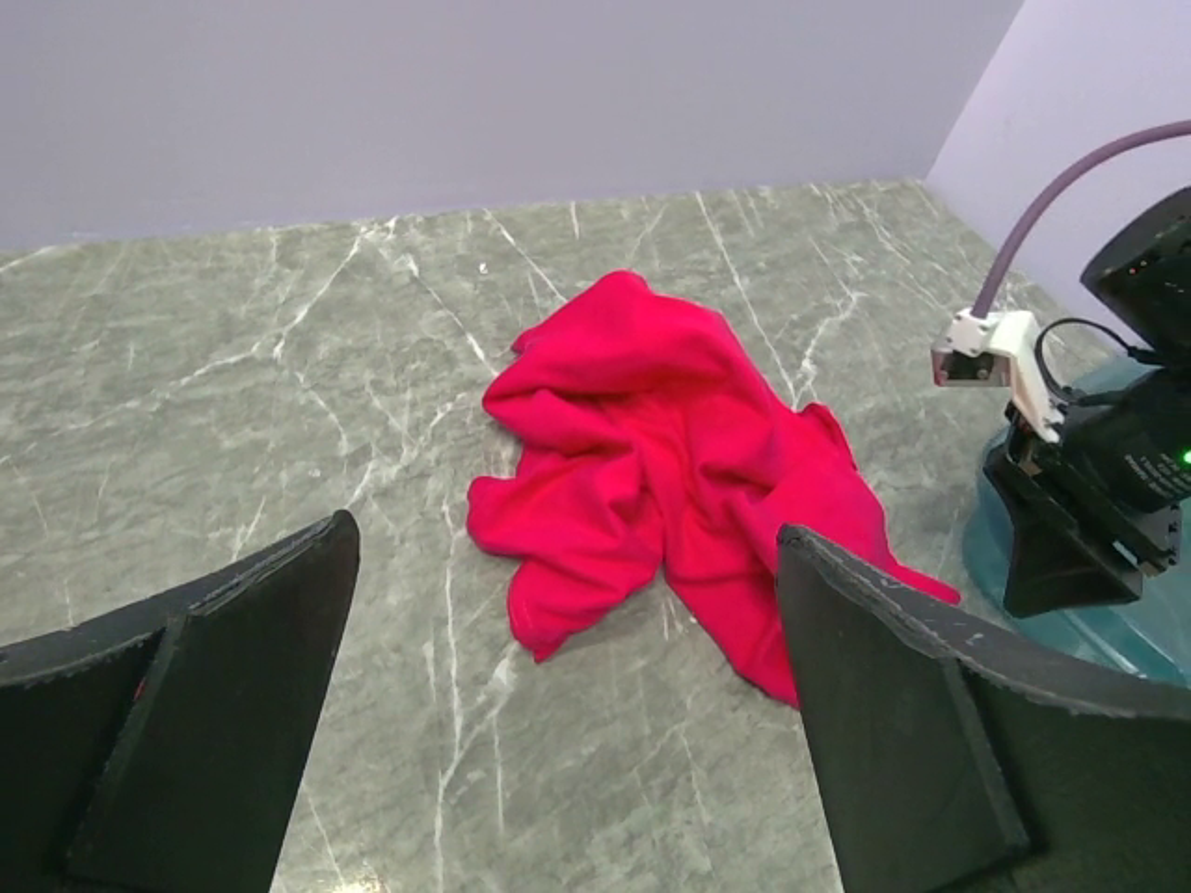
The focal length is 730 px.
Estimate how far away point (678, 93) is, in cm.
69.3
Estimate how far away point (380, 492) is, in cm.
46.6
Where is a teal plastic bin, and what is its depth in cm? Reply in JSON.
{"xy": [1143, 637], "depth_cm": 43.4}
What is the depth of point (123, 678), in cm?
7.7
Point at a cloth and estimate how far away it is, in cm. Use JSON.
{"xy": [663, 456], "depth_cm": 46.3}
